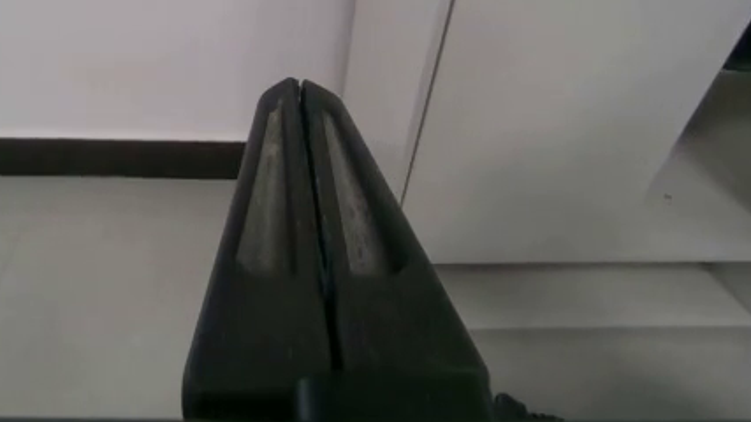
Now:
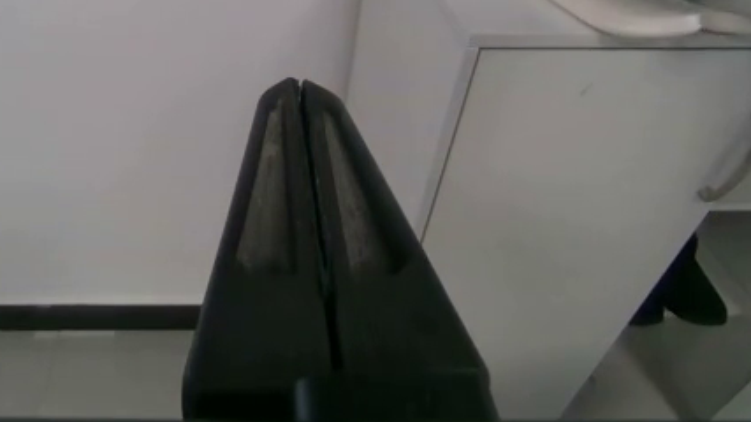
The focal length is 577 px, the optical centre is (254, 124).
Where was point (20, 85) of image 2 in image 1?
out of view
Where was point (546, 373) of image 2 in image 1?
[638, 104]
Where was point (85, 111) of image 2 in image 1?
out of view
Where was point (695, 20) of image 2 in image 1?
out of view
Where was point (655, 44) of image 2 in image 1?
out of view
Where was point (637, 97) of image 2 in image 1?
out of view
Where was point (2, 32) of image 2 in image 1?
out of view
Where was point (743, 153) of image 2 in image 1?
out of view
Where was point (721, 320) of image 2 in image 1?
out of view
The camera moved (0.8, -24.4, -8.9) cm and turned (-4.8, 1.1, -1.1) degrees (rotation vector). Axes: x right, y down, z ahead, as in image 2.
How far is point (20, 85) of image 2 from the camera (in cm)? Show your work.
In image 1: out of view, so can't triangulate
Depth ~ 47.4 cm
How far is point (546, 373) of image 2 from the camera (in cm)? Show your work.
In image 1: (638, 104)
Lens distortion: small
With the camera's turn undone = (638, 104) rotated by (4.8, -1.1, 1.1) degrees = (625, 63)
Parallax in y = 63 - 373 = -310 px
Pixels from centre = 63 - 124 = -61 px
Depth = (focal length * move down - pixels from centre * move ahead) / parallax = (577 * (-24.4) - (-61) * (-8.9)) / (-310) = (-14078.8 - 542.9) / (-310) = -14621.7 / (-310) = 47.2 cm
